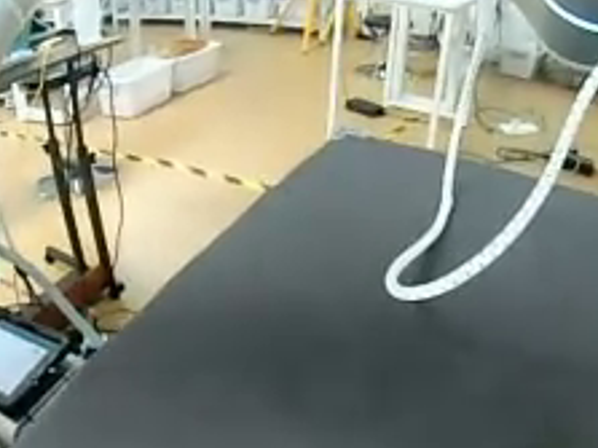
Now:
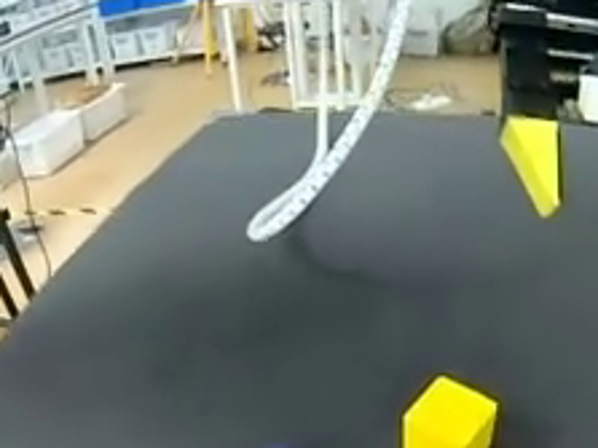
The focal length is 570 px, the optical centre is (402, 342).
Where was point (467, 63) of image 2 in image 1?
[558, 94]
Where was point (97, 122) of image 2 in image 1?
[188, 75]
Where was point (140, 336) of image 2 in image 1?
[273, 358]
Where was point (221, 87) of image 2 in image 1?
[316, 67]
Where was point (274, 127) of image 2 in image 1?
[397, 160]
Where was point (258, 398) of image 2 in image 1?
[383, 444]
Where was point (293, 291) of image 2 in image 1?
[418, 345]
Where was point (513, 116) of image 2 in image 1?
out of view
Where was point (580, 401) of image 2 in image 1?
out of view
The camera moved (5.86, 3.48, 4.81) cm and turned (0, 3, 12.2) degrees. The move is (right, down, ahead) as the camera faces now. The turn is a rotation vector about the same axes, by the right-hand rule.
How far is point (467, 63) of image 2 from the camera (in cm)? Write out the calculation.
Match in image 1: (558, 94)
Lens distortion: too large to triangulate
Estimated depth ≈ 349.2 cm
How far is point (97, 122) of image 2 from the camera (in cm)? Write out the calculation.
Match in image 1: (188, 75)
Lens distortion: too large to triangulate
Estimated depth ≈ 269.1 cm
